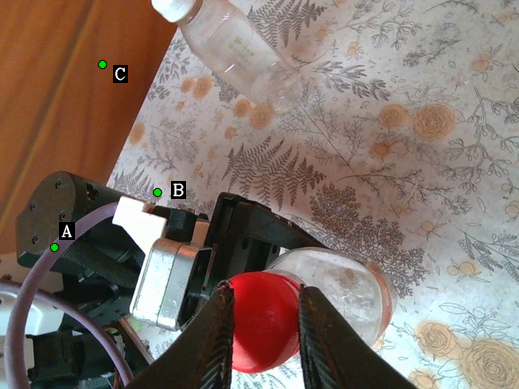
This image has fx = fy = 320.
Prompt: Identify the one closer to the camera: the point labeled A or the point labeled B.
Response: the point labeled A

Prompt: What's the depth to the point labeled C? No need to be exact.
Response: approximately 0.60 meters

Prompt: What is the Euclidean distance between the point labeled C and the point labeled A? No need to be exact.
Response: approximately 0.56 meters

